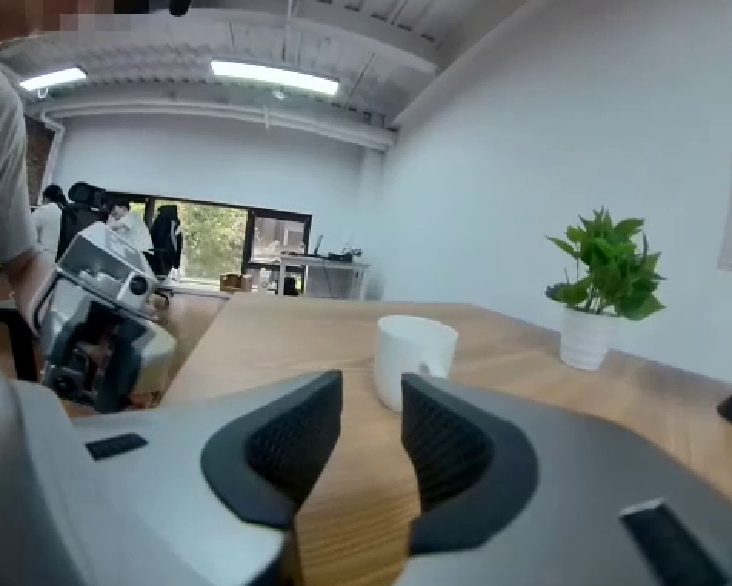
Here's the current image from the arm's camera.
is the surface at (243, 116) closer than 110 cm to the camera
No.
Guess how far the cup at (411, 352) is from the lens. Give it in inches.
7.7 in.
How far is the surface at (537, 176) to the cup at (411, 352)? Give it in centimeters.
133.0 cm.
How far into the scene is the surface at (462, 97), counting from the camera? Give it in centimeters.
142.1 cm.
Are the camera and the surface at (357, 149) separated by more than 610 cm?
No.
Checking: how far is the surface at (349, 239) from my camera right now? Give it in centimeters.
348.1 cm.
